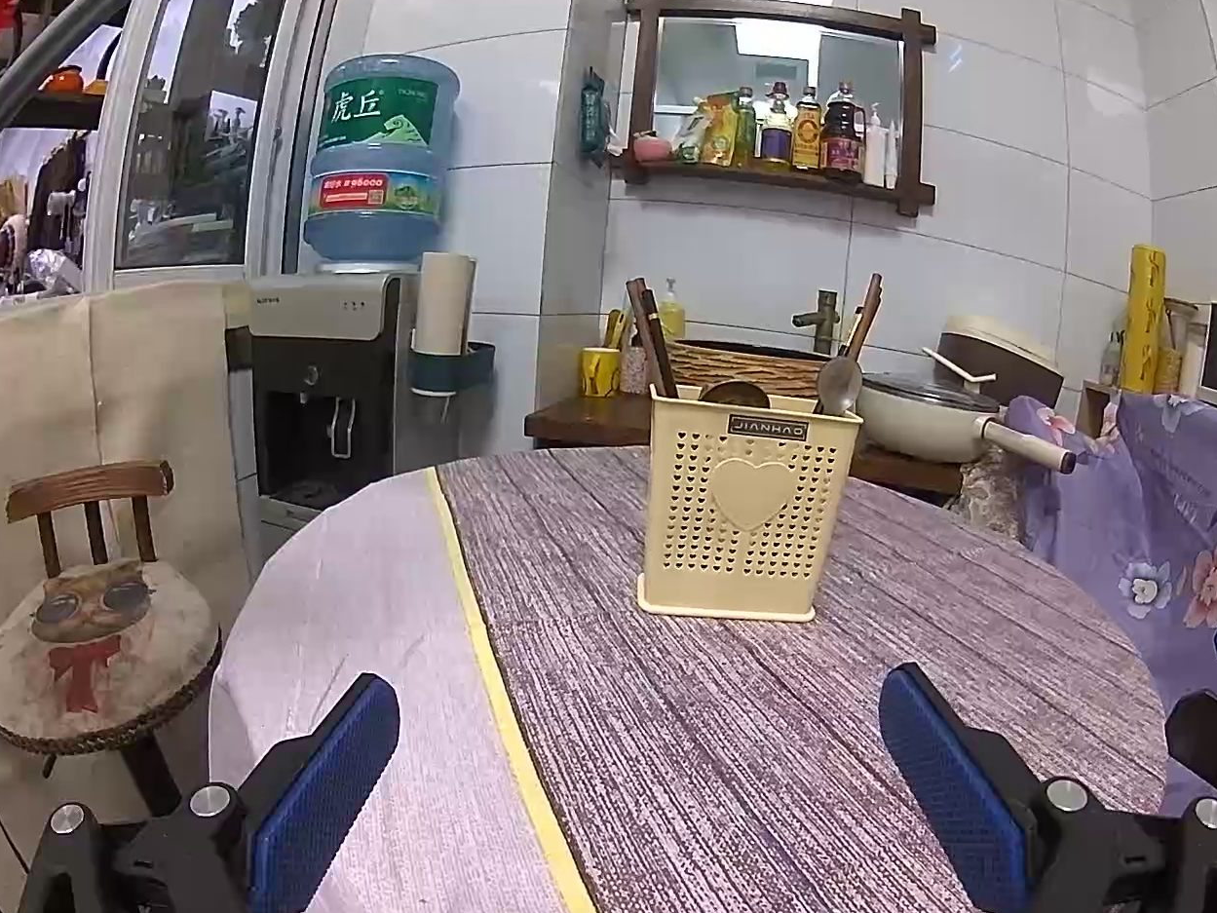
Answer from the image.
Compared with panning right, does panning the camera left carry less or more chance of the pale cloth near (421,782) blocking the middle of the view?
more

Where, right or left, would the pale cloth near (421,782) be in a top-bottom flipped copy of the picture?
left

